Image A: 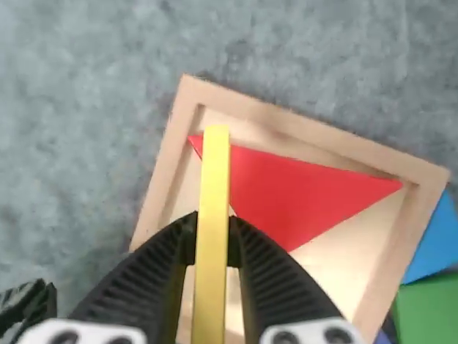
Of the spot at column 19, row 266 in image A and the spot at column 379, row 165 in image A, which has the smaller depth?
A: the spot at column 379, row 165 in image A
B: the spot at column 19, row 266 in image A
A
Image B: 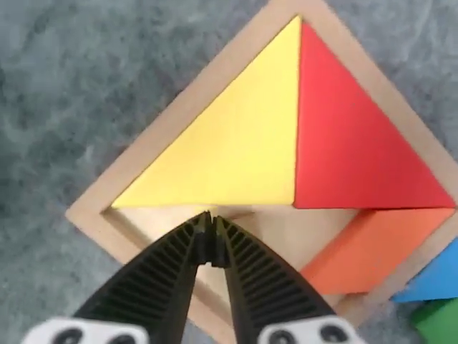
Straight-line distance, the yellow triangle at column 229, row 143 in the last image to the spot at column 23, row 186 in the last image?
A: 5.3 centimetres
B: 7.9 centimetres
B
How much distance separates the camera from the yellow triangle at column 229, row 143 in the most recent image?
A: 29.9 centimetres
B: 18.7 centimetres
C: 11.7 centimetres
C
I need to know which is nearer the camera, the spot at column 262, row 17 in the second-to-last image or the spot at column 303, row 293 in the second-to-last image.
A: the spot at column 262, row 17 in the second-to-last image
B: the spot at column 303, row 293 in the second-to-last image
B
